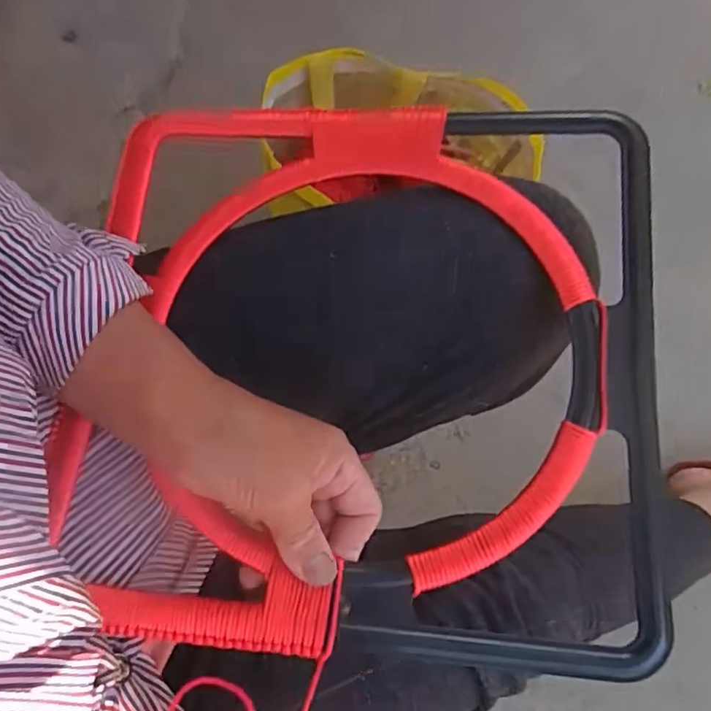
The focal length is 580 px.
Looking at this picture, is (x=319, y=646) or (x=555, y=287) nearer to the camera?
(x=319, y=646)

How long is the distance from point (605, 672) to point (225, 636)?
7.32 inches

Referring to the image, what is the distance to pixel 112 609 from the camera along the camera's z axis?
259 millimetres

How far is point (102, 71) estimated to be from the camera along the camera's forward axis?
91.4 centimetres

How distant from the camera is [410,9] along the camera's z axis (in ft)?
4.792

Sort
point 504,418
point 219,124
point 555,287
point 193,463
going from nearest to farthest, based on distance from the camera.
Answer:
point 193,463
point 555,287
point 219,124
point 504,418

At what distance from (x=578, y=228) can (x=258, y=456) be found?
0.249 metres

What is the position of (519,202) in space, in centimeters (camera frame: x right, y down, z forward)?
(9.4, -8.8, 36.0)

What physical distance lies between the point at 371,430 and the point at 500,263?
0.137m

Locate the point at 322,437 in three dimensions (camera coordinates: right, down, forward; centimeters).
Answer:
(-1.8, 4.3, 28.8)

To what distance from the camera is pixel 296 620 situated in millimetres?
275

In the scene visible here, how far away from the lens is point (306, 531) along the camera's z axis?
10.87 inches

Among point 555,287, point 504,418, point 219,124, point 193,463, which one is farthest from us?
point 504,418

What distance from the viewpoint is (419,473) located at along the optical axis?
756 mm

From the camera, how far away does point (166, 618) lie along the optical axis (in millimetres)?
264

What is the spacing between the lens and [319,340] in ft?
1.206

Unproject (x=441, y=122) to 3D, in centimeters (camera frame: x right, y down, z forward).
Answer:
(5.2, -14.6, 38.9)

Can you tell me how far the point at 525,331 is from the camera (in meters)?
0.360

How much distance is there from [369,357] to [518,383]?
0.104 meters

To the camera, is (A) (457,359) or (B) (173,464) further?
(A) (457,359)

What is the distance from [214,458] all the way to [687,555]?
0.539 metres

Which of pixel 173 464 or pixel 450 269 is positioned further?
pixel 450 269

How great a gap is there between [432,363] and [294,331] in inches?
3.53
